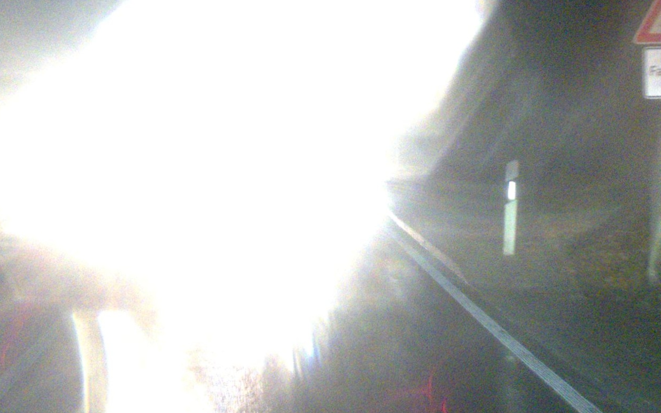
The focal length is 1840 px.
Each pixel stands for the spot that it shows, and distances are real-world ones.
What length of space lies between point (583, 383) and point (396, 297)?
1518 inches

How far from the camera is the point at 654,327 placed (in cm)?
1548

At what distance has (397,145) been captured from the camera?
1961 inches

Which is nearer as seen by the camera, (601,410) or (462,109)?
(601,410)

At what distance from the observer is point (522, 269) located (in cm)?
1855

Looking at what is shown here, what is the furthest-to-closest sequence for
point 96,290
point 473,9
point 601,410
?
1. point 473,9
2. point 96,290
3. point 601,410

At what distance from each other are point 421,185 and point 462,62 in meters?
8.88

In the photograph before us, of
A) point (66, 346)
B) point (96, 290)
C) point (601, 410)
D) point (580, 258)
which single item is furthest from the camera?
point (580, 258)

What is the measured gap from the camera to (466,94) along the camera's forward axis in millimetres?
49672

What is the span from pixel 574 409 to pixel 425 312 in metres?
39.2

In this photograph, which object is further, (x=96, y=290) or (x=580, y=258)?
(x=580, y=258)

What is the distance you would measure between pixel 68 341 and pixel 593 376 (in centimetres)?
437

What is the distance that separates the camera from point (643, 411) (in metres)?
10.4

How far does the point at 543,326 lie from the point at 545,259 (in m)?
4.91

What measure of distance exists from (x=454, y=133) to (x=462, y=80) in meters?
1.46

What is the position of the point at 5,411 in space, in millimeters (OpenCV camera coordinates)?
(-1864, 1166, 10619)

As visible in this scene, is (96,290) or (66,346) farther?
(96,290)

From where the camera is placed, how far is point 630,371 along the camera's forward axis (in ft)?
39.4

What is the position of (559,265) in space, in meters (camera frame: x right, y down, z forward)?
(2.36, 0.60, 18.90)

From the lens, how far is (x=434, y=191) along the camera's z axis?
40481 mm

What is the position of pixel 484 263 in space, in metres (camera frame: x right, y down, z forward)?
(1.67, 0.62, 20.03)

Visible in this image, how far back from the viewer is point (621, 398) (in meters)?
11.0

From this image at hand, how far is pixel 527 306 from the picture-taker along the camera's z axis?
1652 cm
